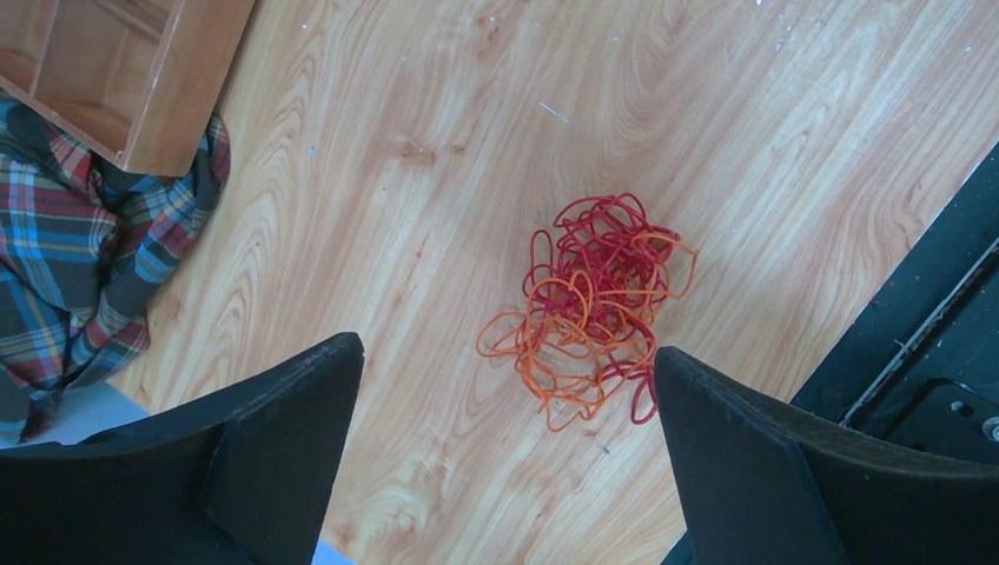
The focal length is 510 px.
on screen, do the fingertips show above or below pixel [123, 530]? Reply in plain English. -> In the photo, the fingertips are above pixel [123, 530].
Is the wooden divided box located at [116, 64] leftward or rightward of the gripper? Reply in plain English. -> Looks like left.
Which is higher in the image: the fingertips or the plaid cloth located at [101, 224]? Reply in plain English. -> In the image, the plaid cloth located at [101, 224] appears higher than the fingertips.
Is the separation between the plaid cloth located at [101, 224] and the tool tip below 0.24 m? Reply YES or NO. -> NO
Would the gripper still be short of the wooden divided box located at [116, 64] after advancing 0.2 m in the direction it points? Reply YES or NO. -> YES
